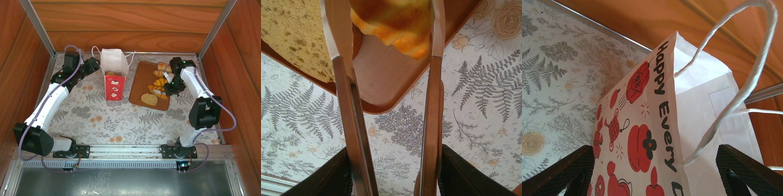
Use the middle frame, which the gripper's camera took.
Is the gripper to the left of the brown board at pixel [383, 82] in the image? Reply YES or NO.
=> NO
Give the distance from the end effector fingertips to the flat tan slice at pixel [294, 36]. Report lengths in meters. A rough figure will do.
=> 0.16 meters
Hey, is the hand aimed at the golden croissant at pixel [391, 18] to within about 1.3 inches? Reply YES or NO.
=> NO
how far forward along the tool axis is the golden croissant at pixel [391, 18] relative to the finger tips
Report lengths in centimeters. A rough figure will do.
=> 8 centimeters
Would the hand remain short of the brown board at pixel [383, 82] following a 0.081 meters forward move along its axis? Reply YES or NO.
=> YES
